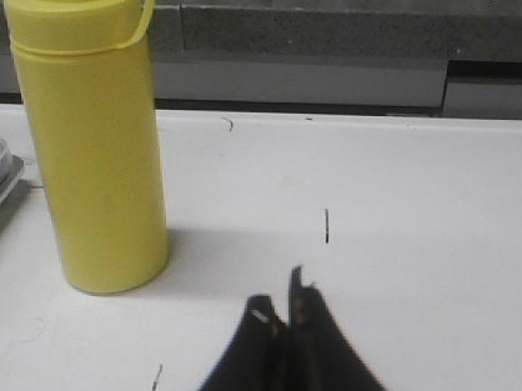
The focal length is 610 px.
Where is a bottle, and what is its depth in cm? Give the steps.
Position in the image: (76, 20)
Edge pixels: (24, 99), (152, 94)
Apparent span = √((152 − 24)² + (99 − 94)²) = 128 px
Physical span ≈ 5.7 cm
Depth = focal length × physical span ÷ apparent span = 610 × 5.7 ÷ 128 = 27.2 cm
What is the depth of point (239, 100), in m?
0.550
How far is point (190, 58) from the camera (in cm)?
52.3
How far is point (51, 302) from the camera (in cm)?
33.9
